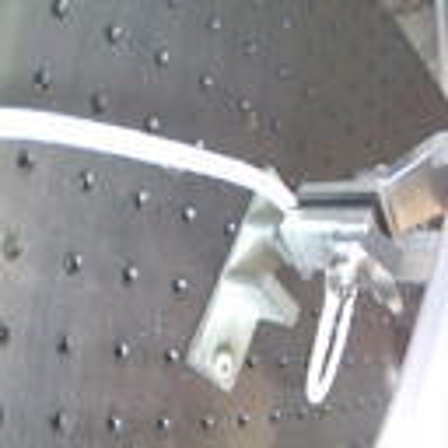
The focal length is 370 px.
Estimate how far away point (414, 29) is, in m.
1.41
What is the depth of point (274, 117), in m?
0.20
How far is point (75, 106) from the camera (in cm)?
13.4
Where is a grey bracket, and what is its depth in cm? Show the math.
Position in the image: (246, 292)
Opposite edges: (219, 285), (297, 318)
Size in the image = sqrt((297 - 219)**2 + (318 - 285)**2) = 85 px
True size ~ 3.8 cm
Distance from the camera = focal length * true size / size in the image = 370 * 3.8 / 85 = 16.5 cm
